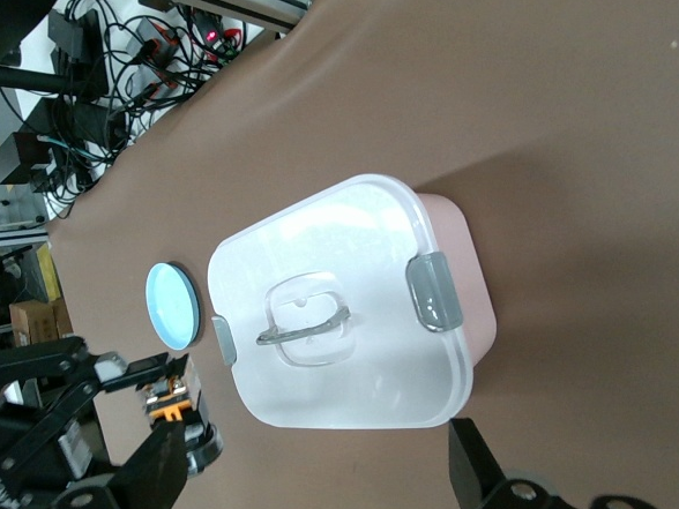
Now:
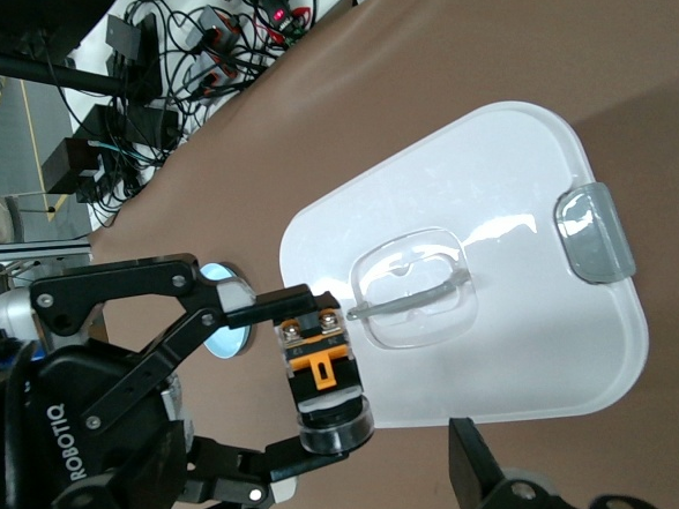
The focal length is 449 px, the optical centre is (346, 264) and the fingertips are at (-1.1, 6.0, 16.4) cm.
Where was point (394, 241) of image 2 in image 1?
[295, 278]
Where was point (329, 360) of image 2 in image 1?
[178, 410]
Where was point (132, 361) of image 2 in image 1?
[36, 418]
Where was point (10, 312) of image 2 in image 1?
out of view
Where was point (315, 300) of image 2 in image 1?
[168, 369]
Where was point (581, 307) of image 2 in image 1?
[424, 348]
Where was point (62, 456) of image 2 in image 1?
out of view
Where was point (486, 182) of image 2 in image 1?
[359, 241]
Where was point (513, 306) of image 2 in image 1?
[380, 341]
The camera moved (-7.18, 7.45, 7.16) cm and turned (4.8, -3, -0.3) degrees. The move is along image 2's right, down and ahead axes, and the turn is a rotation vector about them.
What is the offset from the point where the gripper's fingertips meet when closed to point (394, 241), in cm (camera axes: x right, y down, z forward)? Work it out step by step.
Same point in image 1: (295, 278)
Lens distortion: small
Corrected for the turn = (295, 278) rotated by (-4.8, 3, 0.3) degrees = (318, 315)
Disparity in x = 318 − 394 = -76 px
Pixels from centre = 318 − 346 = -28 px
Depth = (focal length × move right − pixels from centre × move ahead) ÷ disparity = (449 × (-7.18) − (-28) × 7.16) ÷ (-76) = (-3223.82 − (-200.48)) ÷ (-76) = -3023.34 ÷ (-76) = 39.8 cm
Right of the camera = (x − centre x) × depth ÷ focal length = (394 − 346) × 39.8 ÷ 449 = 4.3 cm
Down from the camera = (y − centre y) × depth ÷ focal length = (241 − 264) × 39.8 ÷ 449 = -2.0 cm
From the fingertips = (right, down, depth) − fingertips = (4.3, -2.0, 39.8) − (-1.1, 6.0, 16.4) = (5.4, -8.0, 23.4) cm
Would closing now pinch that exact spot? no
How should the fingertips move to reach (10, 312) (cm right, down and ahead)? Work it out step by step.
Same point in image 1: out of view, so can't triangulate
Depth by eye ≈ 19.7 cm
Right of the camera ≈ -15.0 cm
Down from the camera ≈ 2.1 cm
From the fingertips = (right, down, depth) − fingertips = (-15.0, 2.1, 19.7) − (-1.1, 6.0, 16.4) = (-13.9, -3.9, 3.3) cm
Would closing now pinch that exact spot? no
